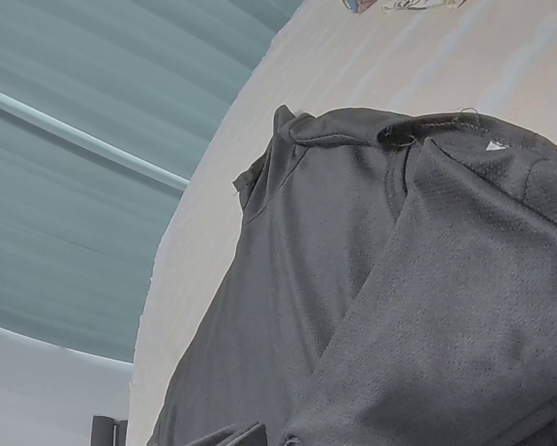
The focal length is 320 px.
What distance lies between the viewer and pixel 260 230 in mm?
341

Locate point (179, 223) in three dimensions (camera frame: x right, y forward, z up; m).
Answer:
(-0.343, 1.157, 0.004)

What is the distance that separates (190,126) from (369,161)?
1.615 metres

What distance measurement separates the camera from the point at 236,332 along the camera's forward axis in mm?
304

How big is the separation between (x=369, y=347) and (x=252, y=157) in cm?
44.7

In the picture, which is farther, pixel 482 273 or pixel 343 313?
pixel 343 313

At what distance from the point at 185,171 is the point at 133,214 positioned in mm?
410

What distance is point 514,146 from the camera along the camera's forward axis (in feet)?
0.378

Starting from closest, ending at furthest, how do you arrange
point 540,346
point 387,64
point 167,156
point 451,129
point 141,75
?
point 540,346 < point 451,129 < point 387,64 < point 141,75 < point 167,156

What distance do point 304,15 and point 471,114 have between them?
35.49 inches

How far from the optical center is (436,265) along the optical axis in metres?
0.120

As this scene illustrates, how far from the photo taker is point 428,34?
0.743 feet

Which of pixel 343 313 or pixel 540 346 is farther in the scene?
pixel 343 313

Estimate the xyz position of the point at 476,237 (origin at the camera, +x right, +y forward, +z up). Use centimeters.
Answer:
(7.5, 10.7, -0.4)

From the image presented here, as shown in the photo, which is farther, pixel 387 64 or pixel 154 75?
pixel 154 75

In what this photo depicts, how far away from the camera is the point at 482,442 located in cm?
7.4

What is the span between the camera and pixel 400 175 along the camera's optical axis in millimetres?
173

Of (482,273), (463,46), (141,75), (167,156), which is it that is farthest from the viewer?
(167,156)

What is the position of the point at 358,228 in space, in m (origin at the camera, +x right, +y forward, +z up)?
(0.047, 0.190, -0.003)

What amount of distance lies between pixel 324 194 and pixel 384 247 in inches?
3.67

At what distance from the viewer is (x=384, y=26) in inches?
12.24

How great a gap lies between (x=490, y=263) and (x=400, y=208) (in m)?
0.069

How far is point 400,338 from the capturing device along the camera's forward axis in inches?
4.78
